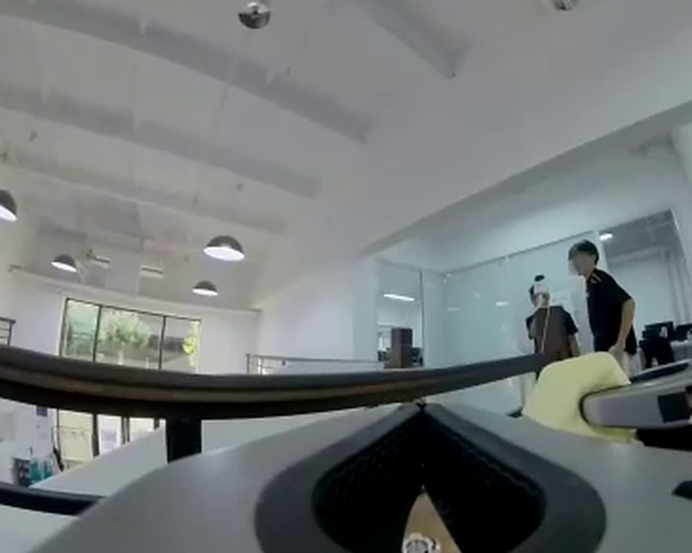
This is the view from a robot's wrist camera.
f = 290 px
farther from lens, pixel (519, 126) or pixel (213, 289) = pixel (213, 289)
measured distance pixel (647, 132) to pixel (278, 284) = 6.0 m
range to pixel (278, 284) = 6.0 m
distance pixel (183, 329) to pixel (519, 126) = 7.6 m
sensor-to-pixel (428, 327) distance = 4.6 m
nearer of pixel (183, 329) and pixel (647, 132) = pixel (647, 132)
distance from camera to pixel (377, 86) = 2.9 m
